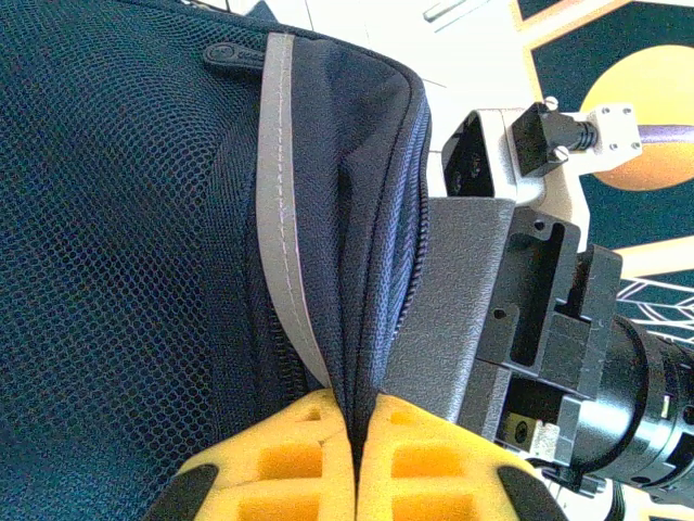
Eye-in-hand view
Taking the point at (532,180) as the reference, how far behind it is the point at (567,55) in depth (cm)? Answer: 43.2 centimeters
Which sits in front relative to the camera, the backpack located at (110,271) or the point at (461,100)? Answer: the backpack located at (110,271)
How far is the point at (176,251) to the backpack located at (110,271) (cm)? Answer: 1.7 centimeters
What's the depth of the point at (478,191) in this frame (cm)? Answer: 16.4 centimeters
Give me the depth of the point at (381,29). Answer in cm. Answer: 50.0 centimeters
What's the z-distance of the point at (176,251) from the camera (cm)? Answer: 11.1 centimeters
